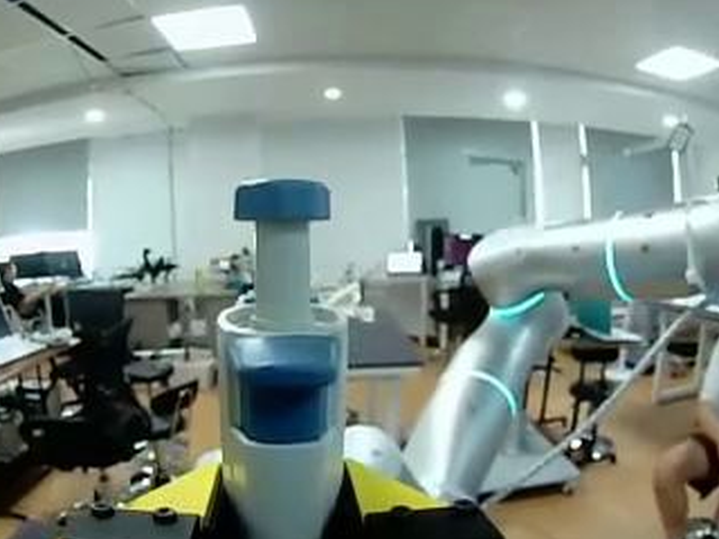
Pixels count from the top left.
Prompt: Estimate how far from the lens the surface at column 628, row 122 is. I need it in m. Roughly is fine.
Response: 4.95

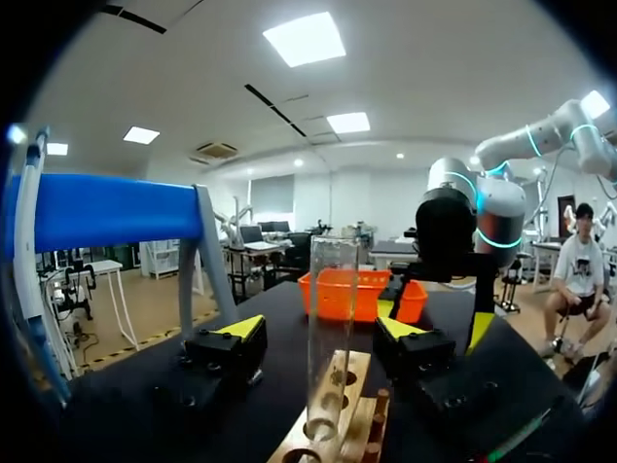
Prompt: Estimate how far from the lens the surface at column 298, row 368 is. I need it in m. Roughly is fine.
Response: 0.27

